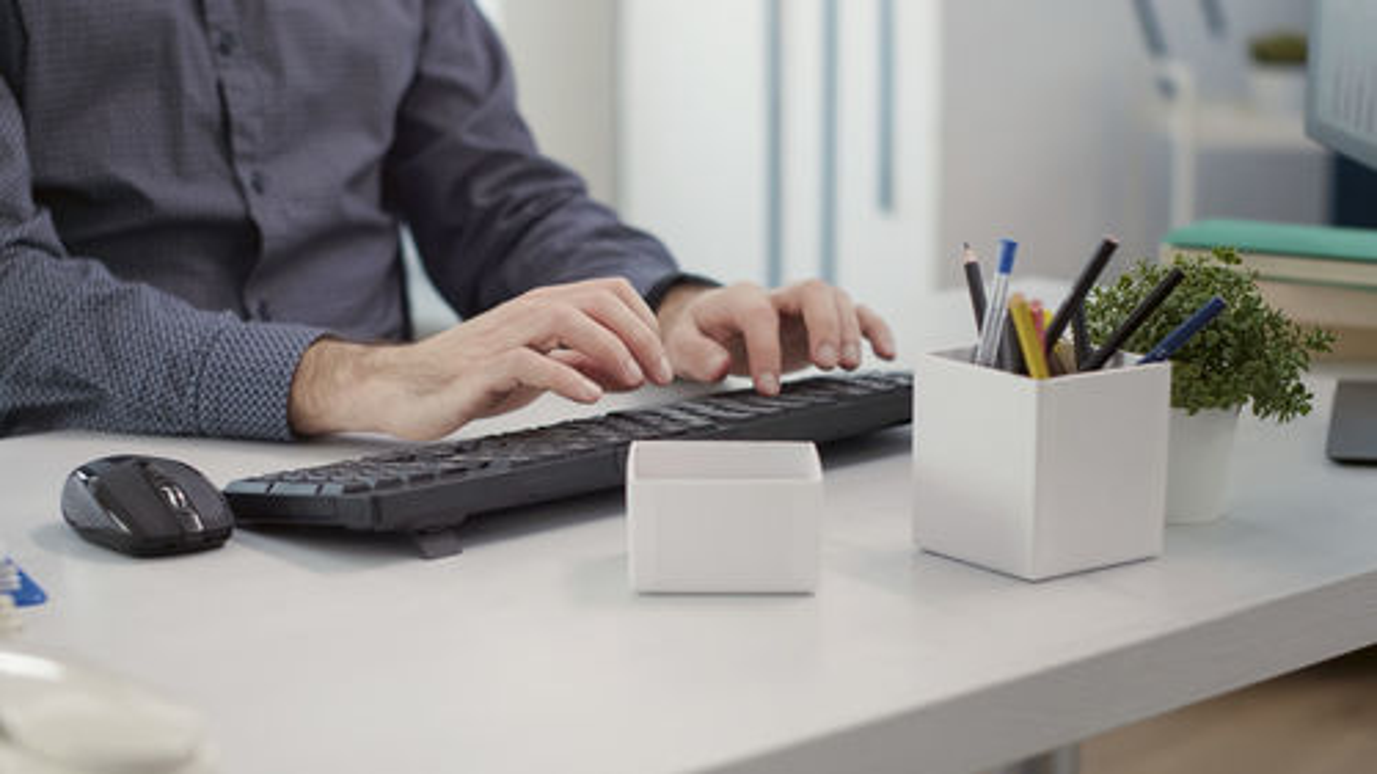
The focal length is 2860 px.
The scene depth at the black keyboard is 145 centimeters.
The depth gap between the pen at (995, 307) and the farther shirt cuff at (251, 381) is 28 centimeters.
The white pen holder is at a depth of 133 centimeters.
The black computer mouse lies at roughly 139 centimeters from the camera.
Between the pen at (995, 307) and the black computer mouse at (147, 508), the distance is 42 centimeters.
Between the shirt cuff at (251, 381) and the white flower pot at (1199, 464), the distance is 56 centimeters.
